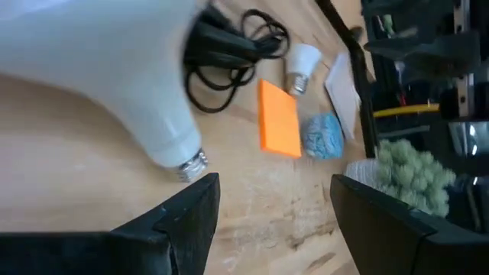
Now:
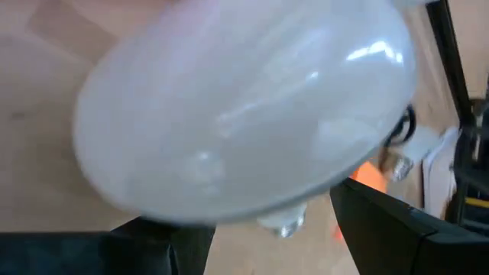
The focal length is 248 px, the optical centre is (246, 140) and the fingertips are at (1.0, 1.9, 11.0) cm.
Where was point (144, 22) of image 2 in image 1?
out of view
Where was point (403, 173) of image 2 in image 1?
[301, 85]
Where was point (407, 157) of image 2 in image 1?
[299, 72]
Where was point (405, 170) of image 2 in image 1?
[302, 82]
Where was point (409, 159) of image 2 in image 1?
[301, 73]
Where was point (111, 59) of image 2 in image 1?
out of view
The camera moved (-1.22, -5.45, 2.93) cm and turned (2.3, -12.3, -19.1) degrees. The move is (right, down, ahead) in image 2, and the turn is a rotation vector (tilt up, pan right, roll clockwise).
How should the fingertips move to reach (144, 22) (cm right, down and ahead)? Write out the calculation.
Same point in image 1: out of view, so can't triangulate
Depth by eye: about 10.3 cm
Right of the camera = (x - centre x) * depth / focal length = (144 - 246) * 10.3 / 248 = -4.2 cm
Down from the camera = (y - centre y) * depth / focal length = (22 - 140) * 10.3 / 248 = -4.9 cm
Offset = (right, down, depth) - fingertips = (-4.2, -4.9, 10.3) - (1.0, 1.9, 11.0) = (-5.2, -6.8, -0.7) cm
Would the fingertips close on that exact spot? no
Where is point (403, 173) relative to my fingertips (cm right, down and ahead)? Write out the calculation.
Same point in image 1: (301, 85)
Lens distortion: small
Corrected for the turn = (301, 85) rotated by (-2.3, 12.3, 19.1) degrees = (374, 123)
Disparity in y = 123 - 173 = -50 px
Pixels from centre = 123 - 140 = -17 px
Depth = (focal length * move down - pixels from centre * move ahead) / disparity = (248 * (-5.45) - (-17) * 2.93) / (-50) = (-1351.6 - (-49.81)) / (-50) = -1301.79 / (-50) = 26.0 cm
Right of the camera = (x - centre x) * depth / focal length = (403 - 246) * 26.0 / 248 = 16.5 cm
Down from the camera = (y - centre y) * depth / focal length = (173 - 140) * 26.0 / 248 = 3.5 cm
Offset = (right, down, depth) - fingertips = (16.5, 3.5, 26.0) - (1.0, 1.9, 11.0) = (15.5, 1.6, 15.0) cm
Would the fingertips close on that exact spot? no
